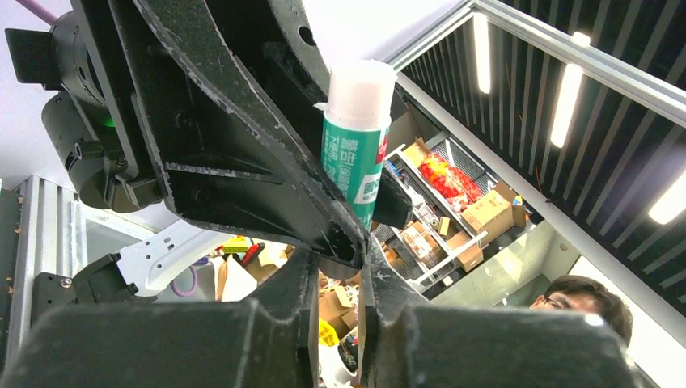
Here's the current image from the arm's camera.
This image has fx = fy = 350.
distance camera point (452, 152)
approx. 14.4 ft

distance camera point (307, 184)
approx. 0.3 ft

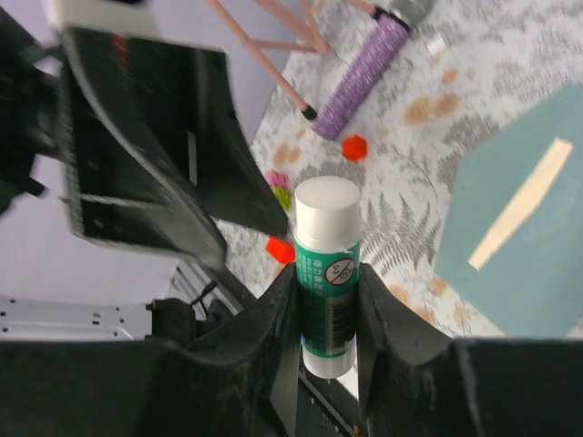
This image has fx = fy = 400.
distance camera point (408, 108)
approx. 1.6 ft

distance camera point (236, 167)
approx. 0.7 ft

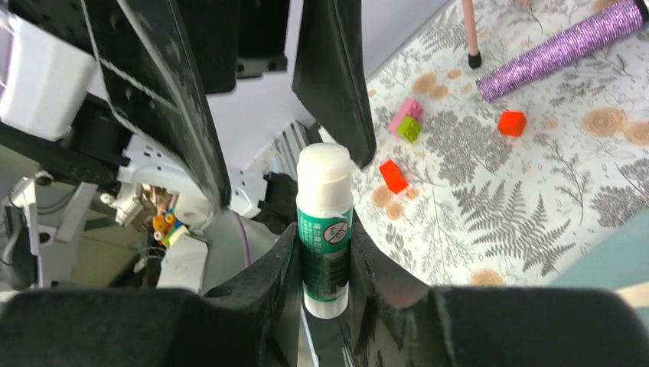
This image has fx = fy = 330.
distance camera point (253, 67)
approx. 0.6 ft

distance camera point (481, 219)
approx. 1.4 ft

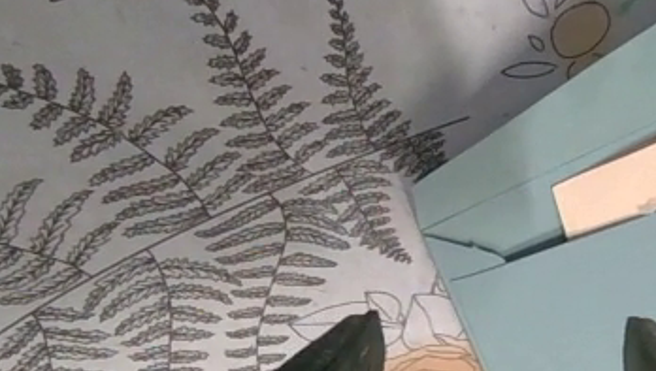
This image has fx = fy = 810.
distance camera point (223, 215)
approx. 0.5 ft

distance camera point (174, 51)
approx. 0.5 ft

